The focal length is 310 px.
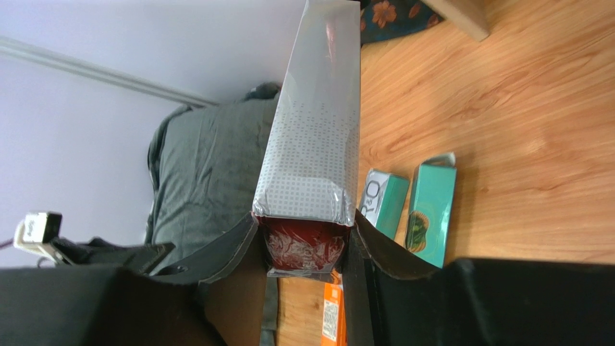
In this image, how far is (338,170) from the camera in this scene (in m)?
0.122

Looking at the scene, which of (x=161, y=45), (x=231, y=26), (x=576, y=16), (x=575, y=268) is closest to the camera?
(x=575, y=268)

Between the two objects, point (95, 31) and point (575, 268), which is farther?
point (95, 31)

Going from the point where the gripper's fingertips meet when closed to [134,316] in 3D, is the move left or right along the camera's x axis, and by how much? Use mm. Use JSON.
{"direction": "left", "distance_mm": 21}

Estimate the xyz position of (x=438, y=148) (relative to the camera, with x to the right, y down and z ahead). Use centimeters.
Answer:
(18.0, -3.2, 41.1)

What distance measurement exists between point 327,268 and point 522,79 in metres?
0.340

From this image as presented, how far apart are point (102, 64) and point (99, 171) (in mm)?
286

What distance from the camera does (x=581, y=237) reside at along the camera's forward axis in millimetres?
267

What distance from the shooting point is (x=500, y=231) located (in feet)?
1.064

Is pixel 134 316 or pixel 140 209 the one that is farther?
pixel 140 209

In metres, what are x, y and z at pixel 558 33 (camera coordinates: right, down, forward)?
(0.258, -0.140, 0.311)

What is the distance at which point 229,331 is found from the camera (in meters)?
0.073

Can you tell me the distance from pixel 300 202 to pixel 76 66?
0.959 meters

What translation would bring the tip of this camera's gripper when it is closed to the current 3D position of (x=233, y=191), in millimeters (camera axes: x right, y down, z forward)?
(-165, 30, 584)

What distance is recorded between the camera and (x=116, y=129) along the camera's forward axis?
850 millimetres

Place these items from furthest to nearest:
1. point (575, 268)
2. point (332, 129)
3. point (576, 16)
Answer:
point (576, 16) > point (332, 129) > point (575, 268)

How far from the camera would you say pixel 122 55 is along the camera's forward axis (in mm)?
789

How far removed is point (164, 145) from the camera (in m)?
0.835

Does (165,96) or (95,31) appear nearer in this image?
(95,31)

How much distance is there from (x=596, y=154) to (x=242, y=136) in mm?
668

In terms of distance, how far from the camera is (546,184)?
29.7 cm

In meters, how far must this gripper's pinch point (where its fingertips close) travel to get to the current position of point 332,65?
0.074

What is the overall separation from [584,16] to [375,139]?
0.946 ft

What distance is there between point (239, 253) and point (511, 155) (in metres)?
0.343

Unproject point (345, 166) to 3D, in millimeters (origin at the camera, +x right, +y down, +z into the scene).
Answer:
(17, -2, 123)

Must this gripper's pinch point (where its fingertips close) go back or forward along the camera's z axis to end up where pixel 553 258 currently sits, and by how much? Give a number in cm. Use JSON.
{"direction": "forward", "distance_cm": 13.1}

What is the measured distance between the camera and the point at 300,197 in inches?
4.55
